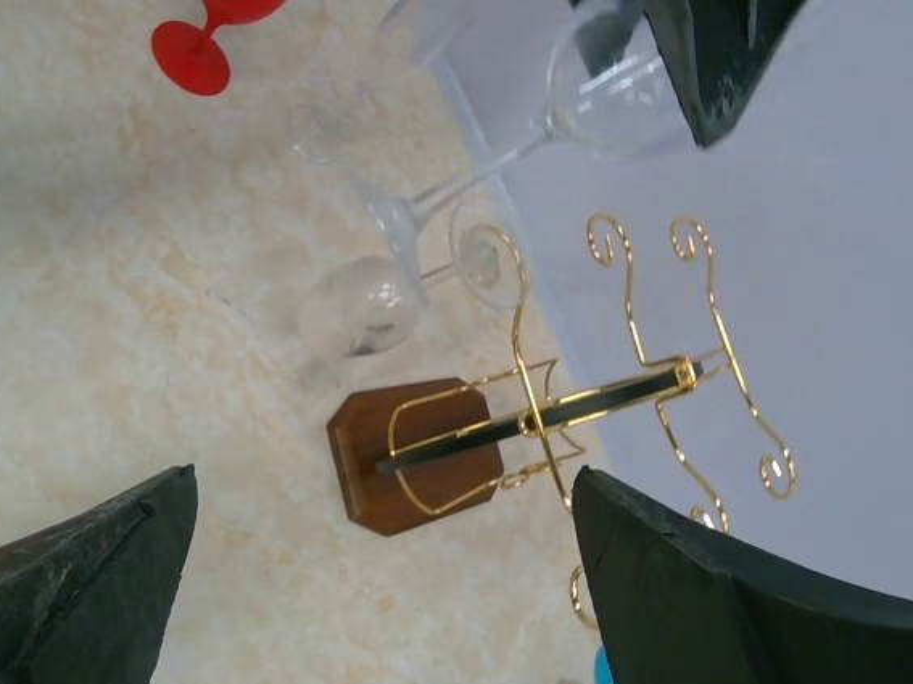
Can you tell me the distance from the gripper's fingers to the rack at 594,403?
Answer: 27.1 cm
